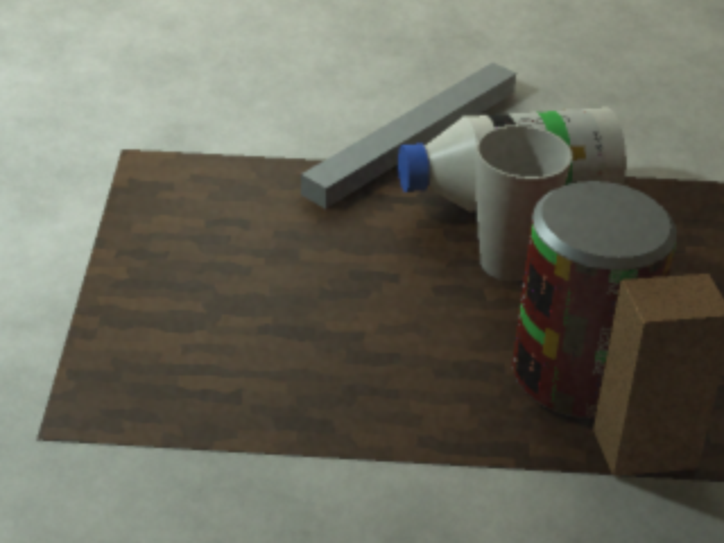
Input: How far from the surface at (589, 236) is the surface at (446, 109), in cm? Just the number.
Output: 29
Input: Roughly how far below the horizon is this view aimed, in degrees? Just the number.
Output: 38
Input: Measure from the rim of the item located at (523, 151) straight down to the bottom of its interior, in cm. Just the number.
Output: 8
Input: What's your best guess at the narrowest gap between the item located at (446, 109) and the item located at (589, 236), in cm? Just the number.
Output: 17
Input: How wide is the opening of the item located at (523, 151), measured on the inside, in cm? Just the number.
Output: 5
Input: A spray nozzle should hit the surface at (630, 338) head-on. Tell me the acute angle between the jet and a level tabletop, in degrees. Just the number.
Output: 1
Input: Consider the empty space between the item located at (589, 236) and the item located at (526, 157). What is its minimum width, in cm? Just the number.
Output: 4
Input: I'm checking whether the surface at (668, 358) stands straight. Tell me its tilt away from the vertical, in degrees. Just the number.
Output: 0
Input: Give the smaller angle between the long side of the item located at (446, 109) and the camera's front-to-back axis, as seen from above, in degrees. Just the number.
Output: 39
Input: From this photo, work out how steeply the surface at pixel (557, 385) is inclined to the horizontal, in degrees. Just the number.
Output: 90
